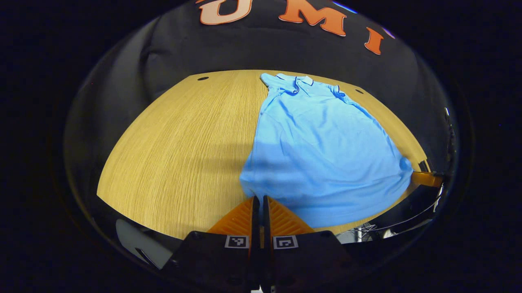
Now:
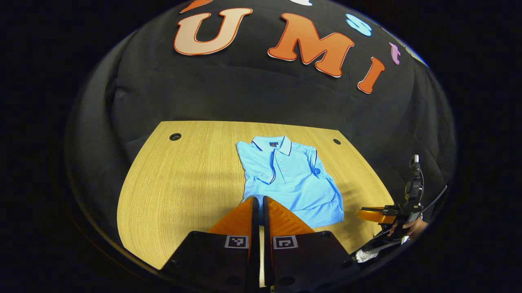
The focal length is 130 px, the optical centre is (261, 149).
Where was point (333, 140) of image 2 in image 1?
[355, 90]
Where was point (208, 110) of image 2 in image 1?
[233, 61]
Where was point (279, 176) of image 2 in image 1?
[302, 92]
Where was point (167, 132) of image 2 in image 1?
[194, 78]
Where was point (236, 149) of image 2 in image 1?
[260, 79]
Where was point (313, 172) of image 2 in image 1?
[338, 96]
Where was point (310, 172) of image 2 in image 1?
[334, 97]
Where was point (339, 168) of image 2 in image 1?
[363, 105]
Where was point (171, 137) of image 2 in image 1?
[198, 82]
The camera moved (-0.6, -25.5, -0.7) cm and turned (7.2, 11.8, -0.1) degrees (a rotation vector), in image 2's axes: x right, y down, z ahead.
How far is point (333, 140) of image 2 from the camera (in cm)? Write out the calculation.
Same point in image 1: (355, 90)
Lens distortion: too large to triangulate
Depth ≈ 70.7 cm
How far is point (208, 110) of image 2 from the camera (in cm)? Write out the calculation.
Same point in image 1: (233, 61)
Lens distortion: too large to triangulate
Depth ≈ 56.5 cm
